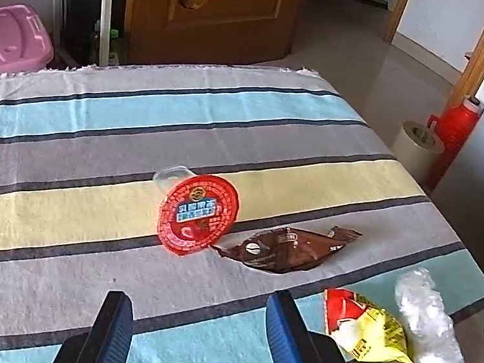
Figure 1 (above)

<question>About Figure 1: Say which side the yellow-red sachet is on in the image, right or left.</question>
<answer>right</answer>
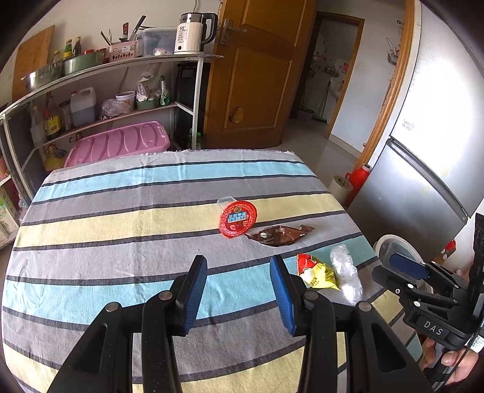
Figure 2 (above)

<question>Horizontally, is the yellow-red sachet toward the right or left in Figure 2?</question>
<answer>right</answer>
